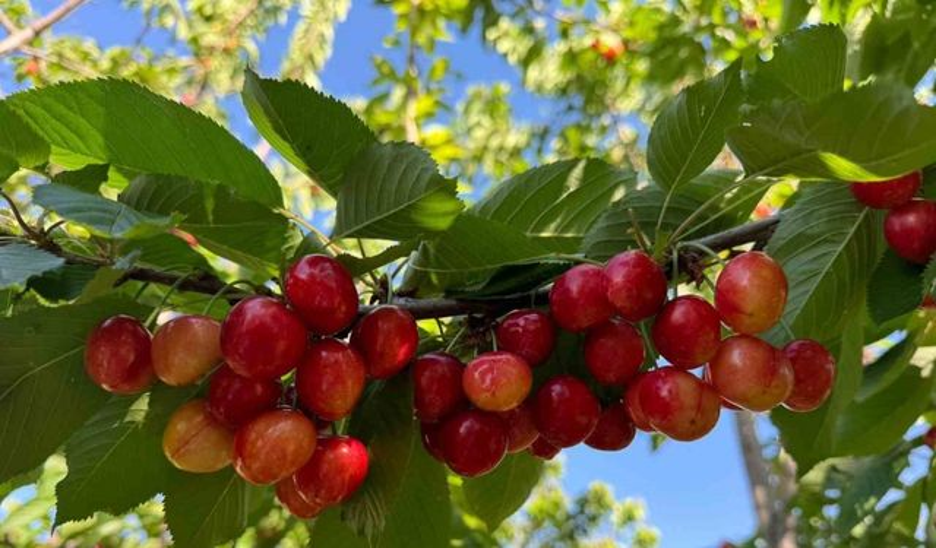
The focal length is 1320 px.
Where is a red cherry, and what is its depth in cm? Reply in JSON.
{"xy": [262, 338], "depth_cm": 33.1}
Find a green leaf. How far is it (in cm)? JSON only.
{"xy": [141, 136], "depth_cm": 35.3}
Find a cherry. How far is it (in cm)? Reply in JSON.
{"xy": [274, 446], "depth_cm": 33.4}
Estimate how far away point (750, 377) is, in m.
0.342
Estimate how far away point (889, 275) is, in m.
0.372
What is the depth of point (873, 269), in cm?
37.7
